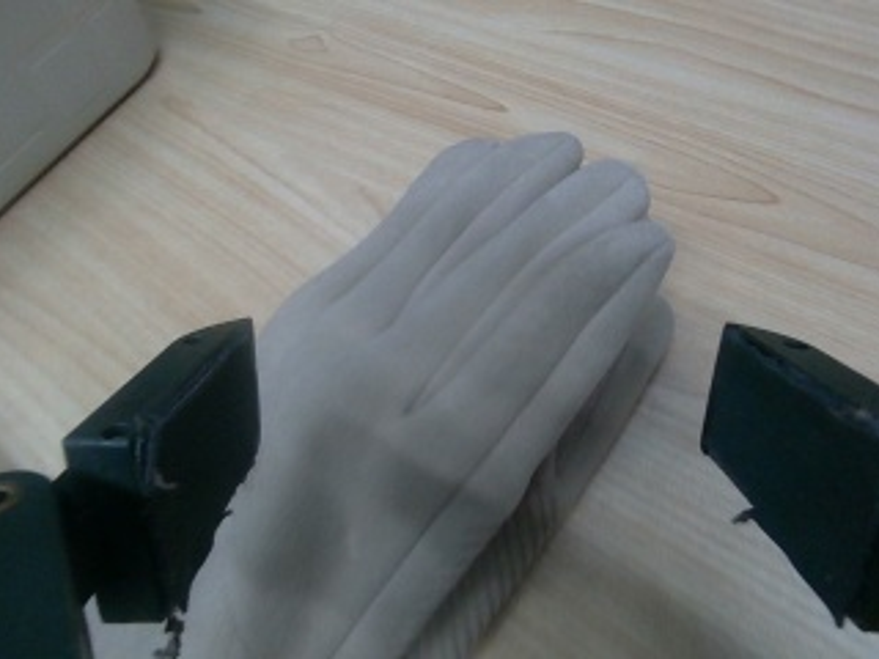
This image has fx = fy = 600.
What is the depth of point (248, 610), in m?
0.128
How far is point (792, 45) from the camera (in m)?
0.215
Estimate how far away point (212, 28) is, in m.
0.284
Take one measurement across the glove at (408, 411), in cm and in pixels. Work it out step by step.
Actual span: about 8.8 cm
Edges: (271, 325), (562, 507)
Span in pixels = sqrt((562 - 271)^2 + (507 - 325)^2) = 343 px
